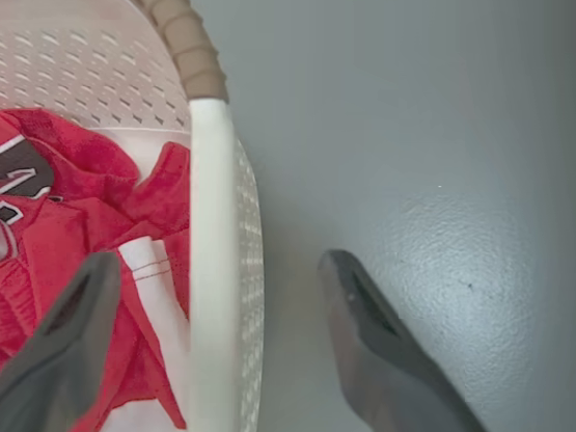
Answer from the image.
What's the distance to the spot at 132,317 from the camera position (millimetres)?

211 millimetres

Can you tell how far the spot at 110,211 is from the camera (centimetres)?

22.8 centimetres

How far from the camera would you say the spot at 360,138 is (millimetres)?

260 millimetres

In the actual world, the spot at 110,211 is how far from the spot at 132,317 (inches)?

2.0 inches

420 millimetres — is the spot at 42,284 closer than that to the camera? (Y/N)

Y

